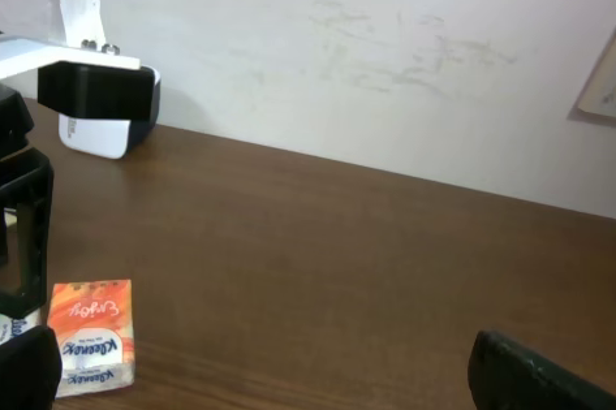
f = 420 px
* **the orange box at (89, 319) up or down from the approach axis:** down
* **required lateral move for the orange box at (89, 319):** left
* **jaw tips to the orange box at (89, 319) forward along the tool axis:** 14 cm
